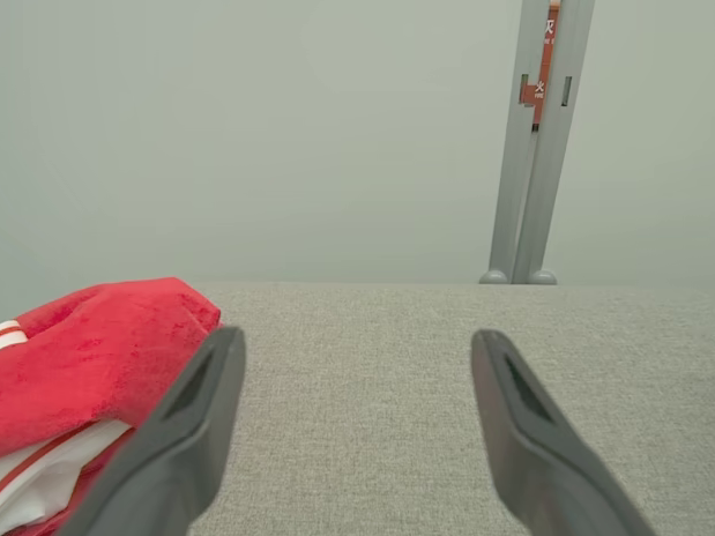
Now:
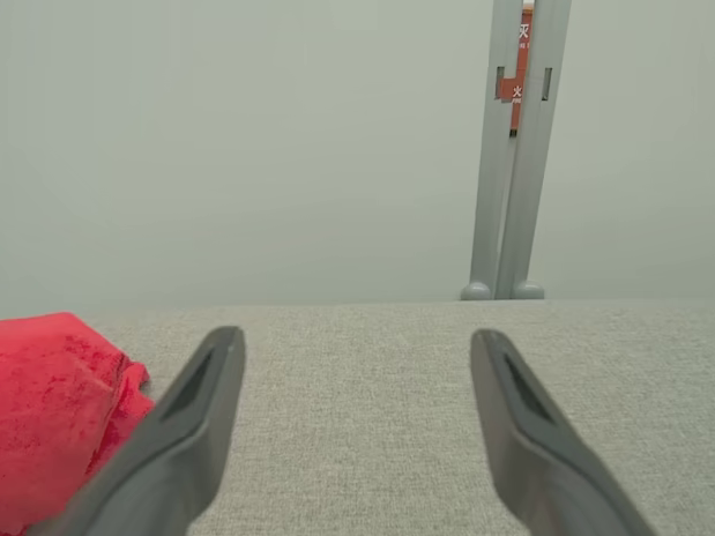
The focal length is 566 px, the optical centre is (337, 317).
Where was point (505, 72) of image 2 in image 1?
[529, 77]
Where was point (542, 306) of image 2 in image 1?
[553, 290]
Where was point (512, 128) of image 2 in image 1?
[534, 123]
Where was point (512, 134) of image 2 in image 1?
[534, 129]
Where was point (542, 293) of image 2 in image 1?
[554, 280]
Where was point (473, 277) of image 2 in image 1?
[491, 265]
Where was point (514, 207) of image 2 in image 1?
[533, 200]
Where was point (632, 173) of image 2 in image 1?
[643, 173]
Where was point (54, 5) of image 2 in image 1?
[125, 6]
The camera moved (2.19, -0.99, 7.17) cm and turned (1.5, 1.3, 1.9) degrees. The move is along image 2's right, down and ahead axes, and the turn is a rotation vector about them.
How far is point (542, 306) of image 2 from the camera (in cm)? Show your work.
Match in image 1: (553, 290)
Lens distortion: small
With the camera's turn undone = (553, 290) rotated by (-1.5, -1.3, -1.9) degrees = (537, 298)
Disparity in y = 298 - 306 = -8 px, too small to triangulate
Depth by eye ≈ 41.6 cm
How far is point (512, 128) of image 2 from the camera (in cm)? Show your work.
Match in image 1: (534, 123)
Lens distortion: small
With the camera's turn undone = (534, 123) rotated by (-1.5, -1.3, -1.9) degrees = (512, 135)
Disparity in y = 135 - 128 = 7 px, too small to triangulate
Depth by eye ≈ 64.9 cm
